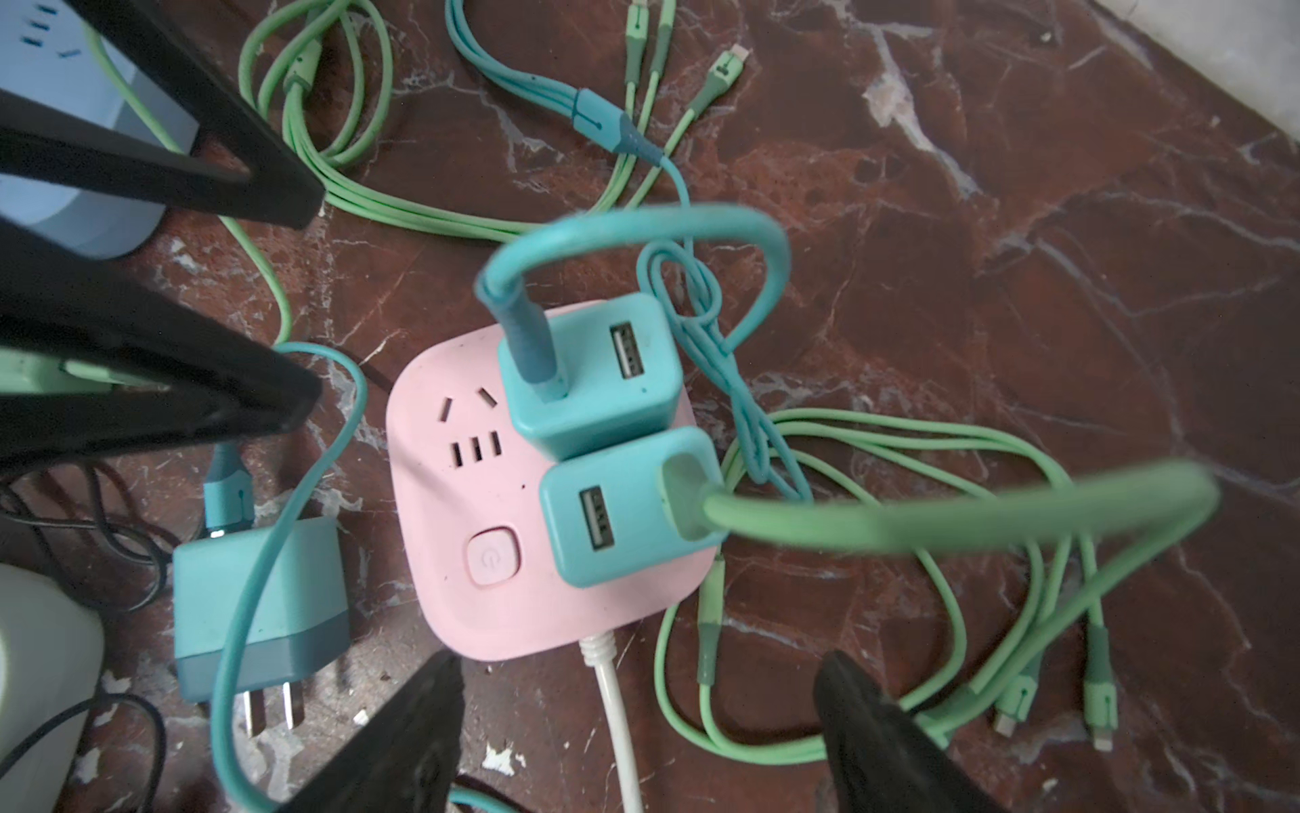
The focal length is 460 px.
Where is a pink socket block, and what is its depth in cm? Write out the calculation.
Position in the image: (498, 605)
Endpoints: (389, 399), (609, 628)
Size in pixels = √((609 − 389)² + (628 − 399)²) = 318 px
Actual size ≈ 9.8 cm
Distance from the camera = focal length × actual size ÷ size in pixels = 460 × 9.8 ÷ 318 = 14.2 cm
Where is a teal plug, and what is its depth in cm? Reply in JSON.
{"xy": [616, 532], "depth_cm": 9.9}
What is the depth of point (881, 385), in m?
0.18
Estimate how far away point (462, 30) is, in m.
0.20
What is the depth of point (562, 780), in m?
0.16
